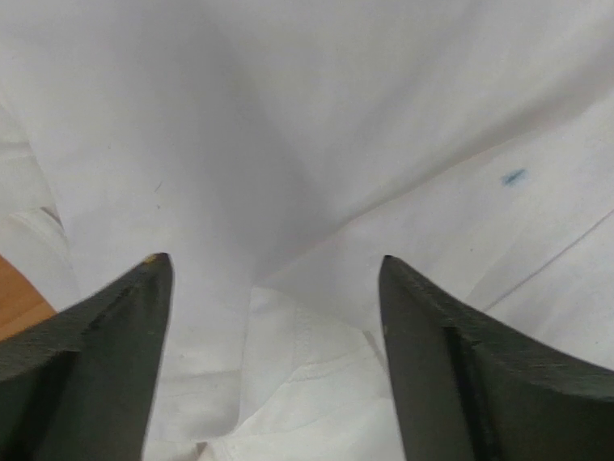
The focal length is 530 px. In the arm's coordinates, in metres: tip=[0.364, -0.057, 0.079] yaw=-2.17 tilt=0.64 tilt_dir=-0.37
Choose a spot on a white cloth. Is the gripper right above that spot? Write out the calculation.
White cloth: at (287, 94)
Spot straight below the gripper: (305, 211)
Error right in the picture ≈ -0.008 m
Error up in the picture ≈ 0.047 m
Picture right, in the arm's axes = (cos(yaw), sin(yaw)) = (cos(-2.17), sin(-2.17)) = (-0.564, -0.826)
Picture up, in the arm's axes = (-sin(yaw), cos(yaw)) = (0.826, -0.564)
Move = error right × picture right + error up × picture up = -0.008 × (-0.564, -0.826) + 0.047 × (0.826, -0.564) = (0.043, -0.020) m
Goal = tip + move = (0.364, -0.057) + (0.043, -0.020) = (0.407, -0.077) m
Distance to move = √(0.043² + (-0.020)²) = 0.047 m
Lined up (within 0.02 m)? 0.047 ≥ 0.02, so no
